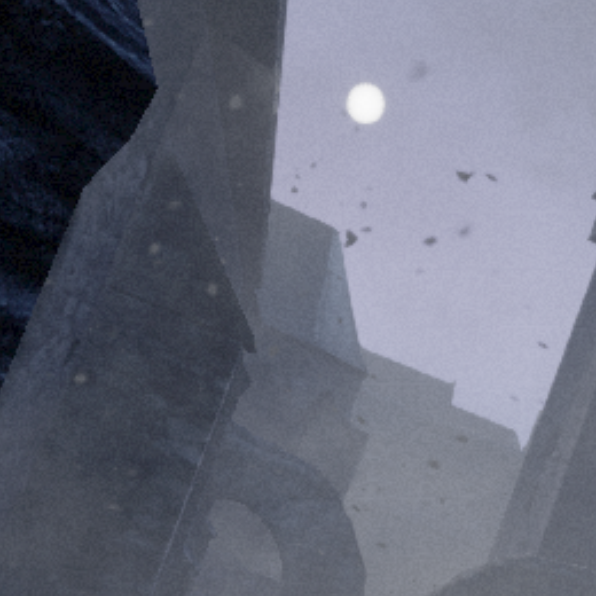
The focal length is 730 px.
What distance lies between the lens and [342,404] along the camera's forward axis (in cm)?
2503

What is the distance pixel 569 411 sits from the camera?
19.2 m

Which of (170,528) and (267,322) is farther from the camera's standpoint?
(267,322)

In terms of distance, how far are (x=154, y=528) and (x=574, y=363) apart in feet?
56.1

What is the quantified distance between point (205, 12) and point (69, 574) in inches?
180

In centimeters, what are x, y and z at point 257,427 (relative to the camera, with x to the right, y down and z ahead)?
(-120, 430, 2362)

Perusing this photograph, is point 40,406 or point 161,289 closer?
point 40,406

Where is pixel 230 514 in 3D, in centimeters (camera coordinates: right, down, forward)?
(-203, 683, 2248)

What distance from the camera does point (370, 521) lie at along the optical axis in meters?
36.7

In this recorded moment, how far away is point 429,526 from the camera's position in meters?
36.7

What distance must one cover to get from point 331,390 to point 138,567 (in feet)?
61.7

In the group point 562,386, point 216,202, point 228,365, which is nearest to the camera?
point 228,365

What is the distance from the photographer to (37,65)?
162 centimetres

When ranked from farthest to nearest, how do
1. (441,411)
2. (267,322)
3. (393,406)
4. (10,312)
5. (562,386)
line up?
(441,411) > (393,406) > (267,322) > (562,386) > (10,312)

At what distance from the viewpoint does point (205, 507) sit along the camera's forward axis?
565 inches

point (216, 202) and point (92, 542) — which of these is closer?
point (92, 542)

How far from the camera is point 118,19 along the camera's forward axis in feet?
6.03

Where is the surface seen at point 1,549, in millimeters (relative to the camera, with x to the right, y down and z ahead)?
(-2358, 2061, 6023)

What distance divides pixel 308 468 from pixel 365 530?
2533cm

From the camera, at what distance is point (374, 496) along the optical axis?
37.3 metres

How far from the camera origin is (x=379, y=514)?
121 feet

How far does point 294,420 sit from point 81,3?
21.1 m

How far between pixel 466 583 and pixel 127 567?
7191mm
